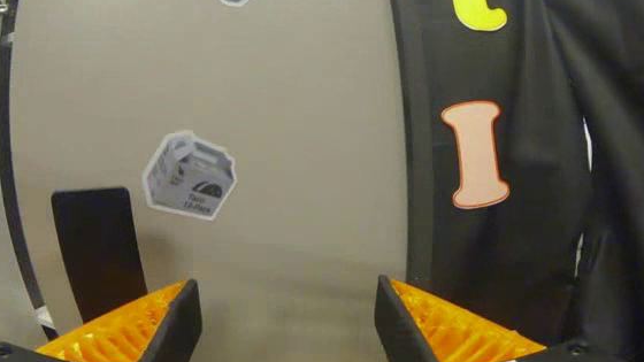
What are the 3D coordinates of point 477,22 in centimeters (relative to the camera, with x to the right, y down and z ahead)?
(47.2, -50.6, 91.3)

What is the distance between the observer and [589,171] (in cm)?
84.8

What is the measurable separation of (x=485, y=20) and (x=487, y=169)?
1.638 ft

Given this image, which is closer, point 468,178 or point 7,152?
point 7,152

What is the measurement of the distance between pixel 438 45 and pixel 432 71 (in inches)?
3.69

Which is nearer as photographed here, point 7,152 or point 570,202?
point 7,152

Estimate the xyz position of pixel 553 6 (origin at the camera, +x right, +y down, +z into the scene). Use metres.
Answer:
(0.750, -0.576, 0.856)

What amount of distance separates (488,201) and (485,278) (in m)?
0.258

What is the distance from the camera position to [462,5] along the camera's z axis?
908mm

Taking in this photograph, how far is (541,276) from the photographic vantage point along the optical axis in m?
0.917

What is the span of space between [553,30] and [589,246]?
2.431ft

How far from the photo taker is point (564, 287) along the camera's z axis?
88.8 centimetres

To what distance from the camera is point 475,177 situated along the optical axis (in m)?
0.918

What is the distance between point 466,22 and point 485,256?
756 millimetres

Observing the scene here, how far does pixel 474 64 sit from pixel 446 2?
0.226 metres

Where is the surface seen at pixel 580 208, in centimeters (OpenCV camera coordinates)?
(74.3, 11.9, 86.6)

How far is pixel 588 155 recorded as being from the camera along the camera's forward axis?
0.848m

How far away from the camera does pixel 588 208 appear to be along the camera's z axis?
0.854m

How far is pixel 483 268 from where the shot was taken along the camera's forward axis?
952 mm

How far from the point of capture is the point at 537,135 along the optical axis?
2.994 feet
